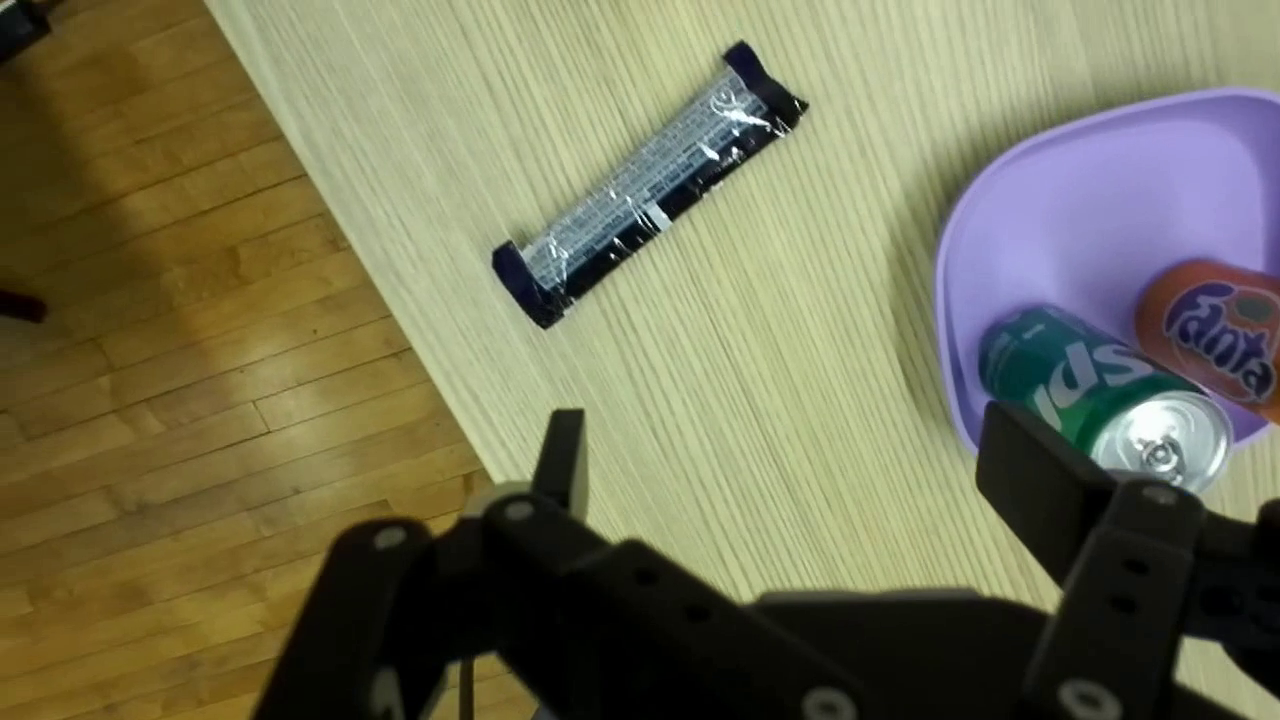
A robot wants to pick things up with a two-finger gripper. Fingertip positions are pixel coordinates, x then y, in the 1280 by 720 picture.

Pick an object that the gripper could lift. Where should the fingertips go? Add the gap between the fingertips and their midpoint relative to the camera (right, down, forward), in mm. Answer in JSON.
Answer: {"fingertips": [[606, 143], [683, 237]], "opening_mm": 58, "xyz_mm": [0, -77, 350]}

